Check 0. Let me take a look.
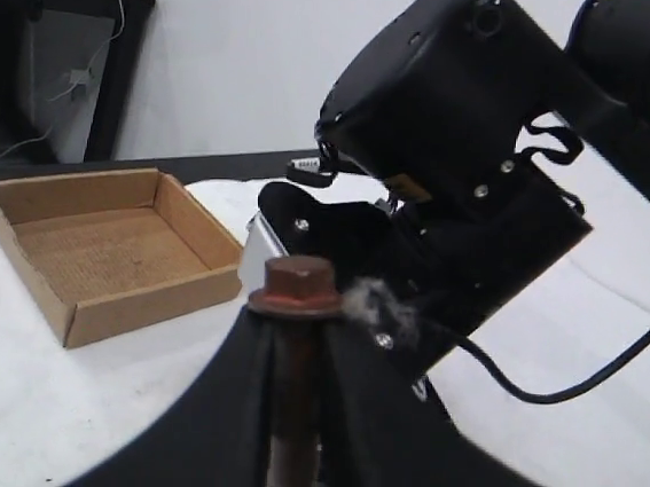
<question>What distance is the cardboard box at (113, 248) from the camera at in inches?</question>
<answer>19.2 inches.</answer>
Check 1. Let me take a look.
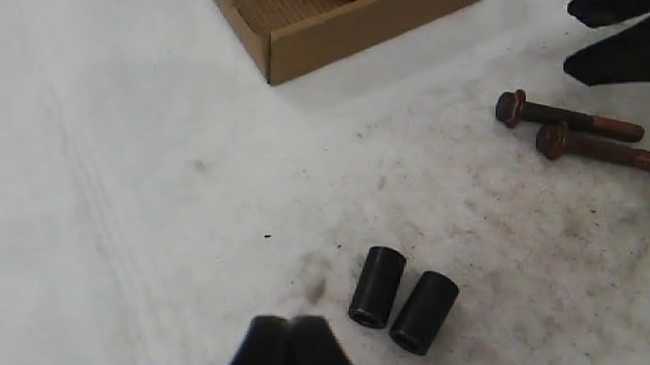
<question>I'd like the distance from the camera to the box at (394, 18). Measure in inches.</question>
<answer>13.7 inches.</answer>
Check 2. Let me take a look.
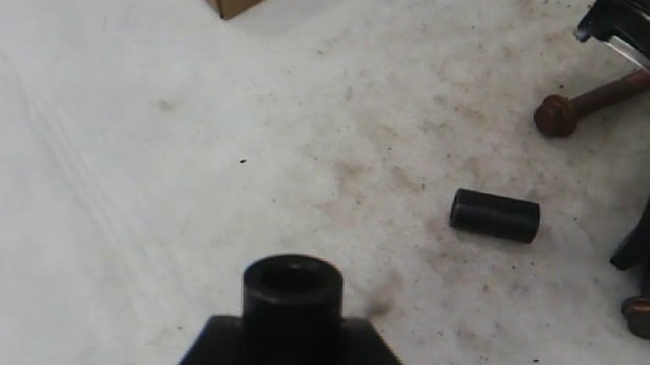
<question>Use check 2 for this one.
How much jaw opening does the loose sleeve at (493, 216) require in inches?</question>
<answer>0.7 inches.</answer>
